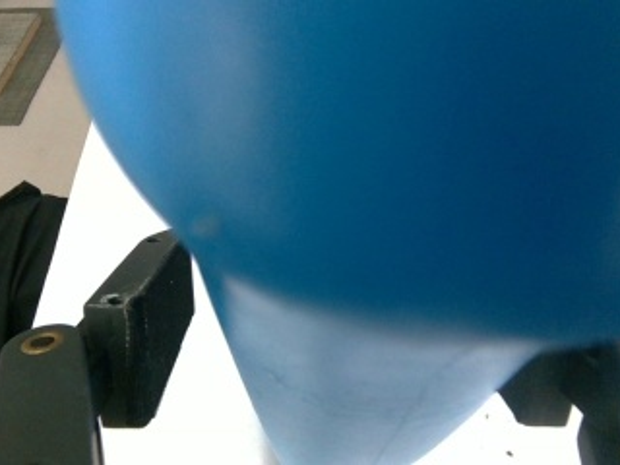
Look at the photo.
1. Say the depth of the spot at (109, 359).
About 6.9 cm.
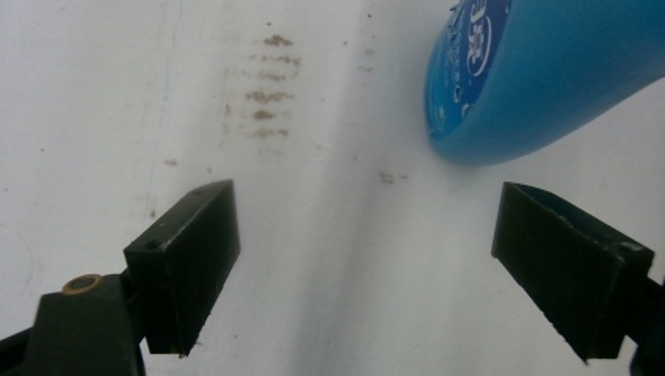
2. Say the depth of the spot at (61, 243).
About 19.8 cm.
